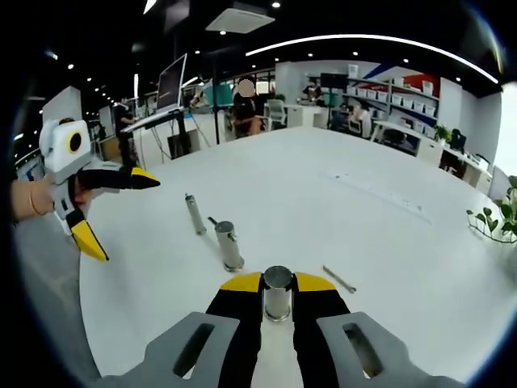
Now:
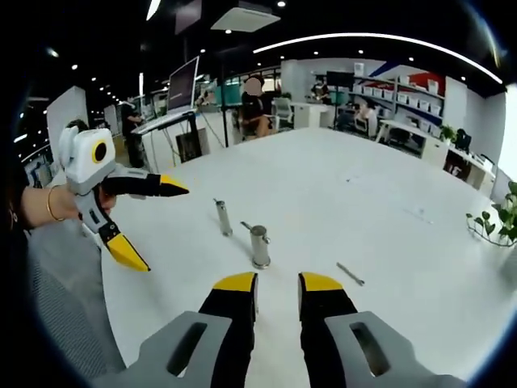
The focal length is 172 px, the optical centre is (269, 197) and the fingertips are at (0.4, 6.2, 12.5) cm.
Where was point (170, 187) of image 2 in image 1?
[142, 178]
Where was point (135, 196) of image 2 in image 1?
[110, 189]
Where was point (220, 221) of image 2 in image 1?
[192, 217]
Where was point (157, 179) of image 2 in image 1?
[128, 170]
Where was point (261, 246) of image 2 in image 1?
[230, 246]
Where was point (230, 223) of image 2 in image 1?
[202, 221]
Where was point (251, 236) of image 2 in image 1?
[217, 233]
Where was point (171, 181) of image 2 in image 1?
[143, 172]
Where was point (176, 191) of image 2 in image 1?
[147, 183]
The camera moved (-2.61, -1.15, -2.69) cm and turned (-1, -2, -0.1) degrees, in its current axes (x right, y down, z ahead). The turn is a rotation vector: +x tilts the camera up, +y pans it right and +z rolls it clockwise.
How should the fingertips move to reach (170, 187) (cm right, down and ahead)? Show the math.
In image 1: (142, 178)
Lens distortion: too large to triangulate
Depth by eye ≈ 21.5 cm
Right of the camera ≈ -14.0 cm
Down from the camera ≈ -1.4 cm
Offset = (right, down, depth) - fingertips = (-14.0, -1.4, 21.5) - (0.4, 6.2, 12.5) = (-14.4, -7.6, 9.0) cm
Between the fingers? no
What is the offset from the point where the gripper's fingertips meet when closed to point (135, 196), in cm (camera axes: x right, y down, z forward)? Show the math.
In image 1: (110, 189)
Lens distortion: too large to triangulate
Depth by eye ≈ 19.5 cm
Right of the camera ≈ -19.7 cm
Down from the camera ≈ -0.2 cm
Offset = (right, down, depth) - fingertips = (-19.7, -0.2, 19.5) - (0.4, 6.2, 12.5) = (-20.1, -6.4, 7.0) cm
Between the fingers? no
